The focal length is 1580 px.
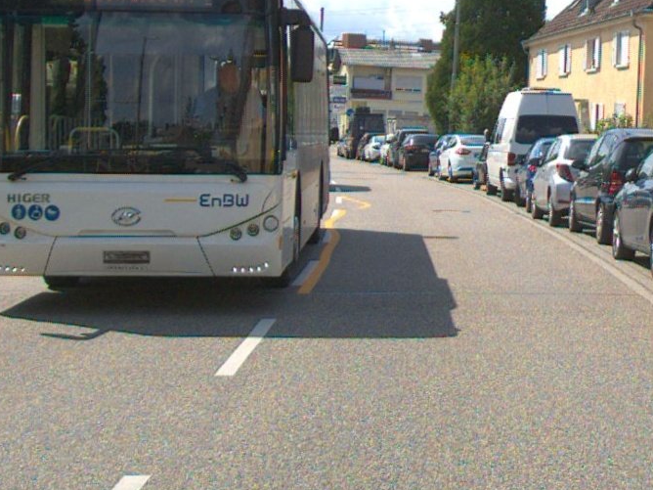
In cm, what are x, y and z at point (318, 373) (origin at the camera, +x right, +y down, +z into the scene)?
(-4, 79, 1049)

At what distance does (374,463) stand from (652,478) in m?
1.32

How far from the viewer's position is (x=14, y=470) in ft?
25.1

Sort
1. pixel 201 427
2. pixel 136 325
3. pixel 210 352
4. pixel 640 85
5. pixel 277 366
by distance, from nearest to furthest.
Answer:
1. pixel 201 427
2. pixel 277 366
3. pixel 210 352
4. pixel 136 325
5. pixel 640 85

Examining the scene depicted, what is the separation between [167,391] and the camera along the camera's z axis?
32.2 ft

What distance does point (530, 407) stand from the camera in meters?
9.12

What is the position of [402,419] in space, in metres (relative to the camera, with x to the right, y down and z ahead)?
(0.42, 0.92, 8.83)

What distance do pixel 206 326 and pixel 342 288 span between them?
3282mm

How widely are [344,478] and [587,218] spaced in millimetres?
17049

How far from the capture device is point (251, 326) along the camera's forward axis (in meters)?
12.9

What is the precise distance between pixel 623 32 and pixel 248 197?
53427 mm

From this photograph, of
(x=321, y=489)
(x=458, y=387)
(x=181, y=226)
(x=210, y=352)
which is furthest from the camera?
(x=181, y=226)

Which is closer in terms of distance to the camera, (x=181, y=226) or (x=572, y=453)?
(x=572, y=453)

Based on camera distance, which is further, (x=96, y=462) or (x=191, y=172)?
(x=191, y=172)

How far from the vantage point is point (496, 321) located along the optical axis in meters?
13.3

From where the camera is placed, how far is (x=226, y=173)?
550 inches

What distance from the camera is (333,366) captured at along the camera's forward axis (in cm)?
1077

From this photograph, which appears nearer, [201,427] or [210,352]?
[201,427]

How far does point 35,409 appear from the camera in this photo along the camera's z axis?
9327mm

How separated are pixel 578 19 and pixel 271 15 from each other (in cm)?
6445

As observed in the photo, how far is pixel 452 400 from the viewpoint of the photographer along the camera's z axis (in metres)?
9.36

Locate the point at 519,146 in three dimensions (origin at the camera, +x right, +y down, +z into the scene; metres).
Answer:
(4.28, -2.09, 34.94)

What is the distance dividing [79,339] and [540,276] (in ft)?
21.7
